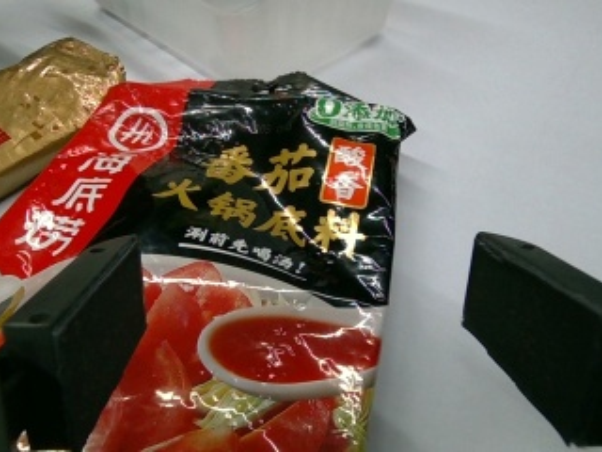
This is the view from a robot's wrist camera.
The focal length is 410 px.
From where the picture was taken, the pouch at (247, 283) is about 12 cm away.
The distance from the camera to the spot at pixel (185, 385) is 10 cm.
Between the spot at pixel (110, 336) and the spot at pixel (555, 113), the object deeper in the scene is the spot at pixel (555, 113).
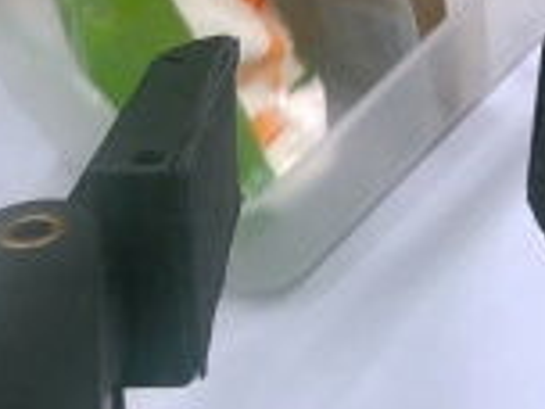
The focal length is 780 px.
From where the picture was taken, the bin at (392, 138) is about 23 cm away.
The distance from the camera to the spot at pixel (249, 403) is 22 cm.
